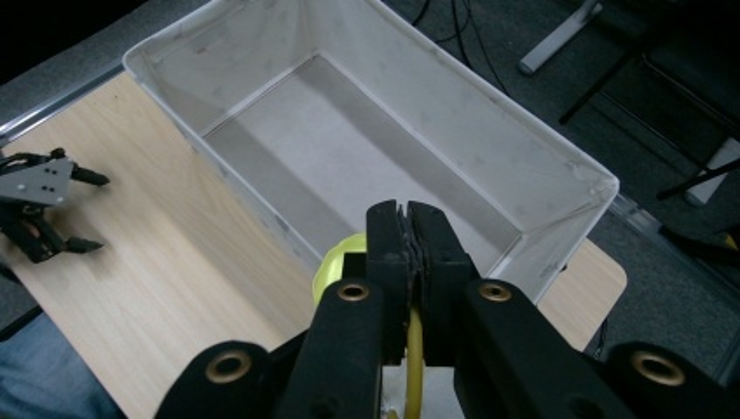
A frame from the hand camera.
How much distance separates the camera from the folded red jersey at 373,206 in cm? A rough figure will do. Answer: No folded red jersey in view.
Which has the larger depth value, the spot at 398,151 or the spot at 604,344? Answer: The spot at 604,344.
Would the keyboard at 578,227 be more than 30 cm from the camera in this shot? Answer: Not visible.
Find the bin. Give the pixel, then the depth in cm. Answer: 489,147, 50 cm
